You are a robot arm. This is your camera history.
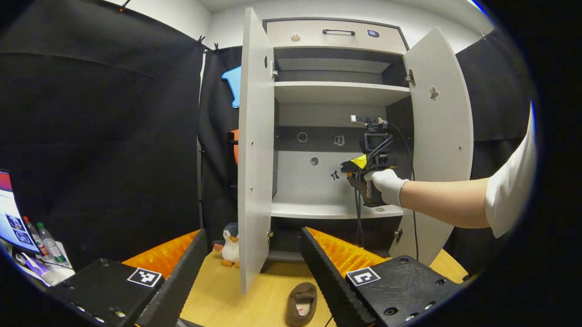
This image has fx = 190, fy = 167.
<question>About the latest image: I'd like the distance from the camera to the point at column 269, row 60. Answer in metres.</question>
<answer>0.458</answer>
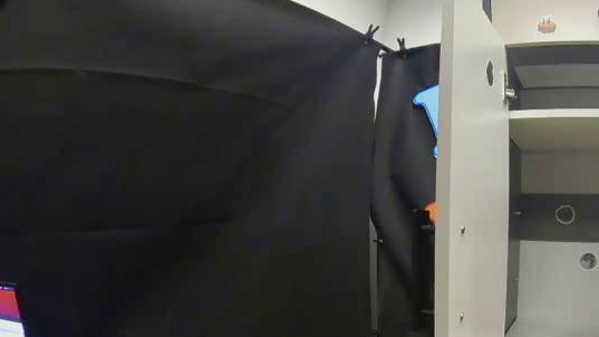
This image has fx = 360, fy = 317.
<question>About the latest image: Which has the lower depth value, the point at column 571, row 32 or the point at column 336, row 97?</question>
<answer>point at column 571, row 32</answer>
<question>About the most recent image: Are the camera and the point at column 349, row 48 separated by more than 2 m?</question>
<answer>No</answer>
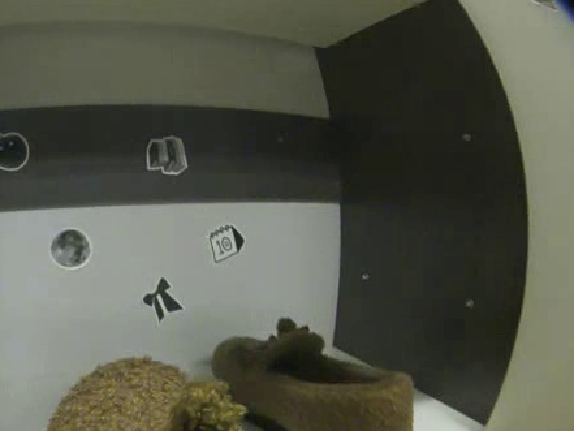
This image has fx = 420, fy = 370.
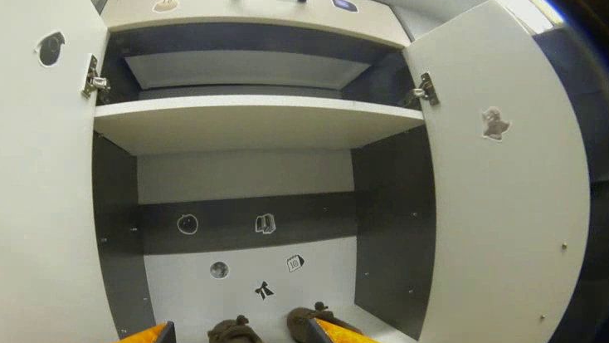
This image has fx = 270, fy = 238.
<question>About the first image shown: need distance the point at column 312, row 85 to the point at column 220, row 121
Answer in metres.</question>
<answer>0.754</answer>
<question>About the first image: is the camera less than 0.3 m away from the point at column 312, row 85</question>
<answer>No</answer>
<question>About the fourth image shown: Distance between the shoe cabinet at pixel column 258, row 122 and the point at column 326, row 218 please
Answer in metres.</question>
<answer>0.321</answer>
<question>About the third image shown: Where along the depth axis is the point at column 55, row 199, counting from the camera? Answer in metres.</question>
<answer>0.354</answer>
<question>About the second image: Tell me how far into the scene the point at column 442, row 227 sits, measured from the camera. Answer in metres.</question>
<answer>0.286</answer>
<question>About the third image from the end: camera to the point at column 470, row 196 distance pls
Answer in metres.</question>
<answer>0.325</answer>
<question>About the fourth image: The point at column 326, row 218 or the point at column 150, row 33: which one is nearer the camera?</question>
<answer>point at column 150, row 33</answer>
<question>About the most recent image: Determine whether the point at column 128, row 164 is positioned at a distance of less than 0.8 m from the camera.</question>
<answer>Yes</answer>
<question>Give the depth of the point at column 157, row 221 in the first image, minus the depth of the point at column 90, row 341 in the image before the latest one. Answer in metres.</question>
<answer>0.425</answer>
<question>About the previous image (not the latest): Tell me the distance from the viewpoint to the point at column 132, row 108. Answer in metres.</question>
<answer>0.403</answer>
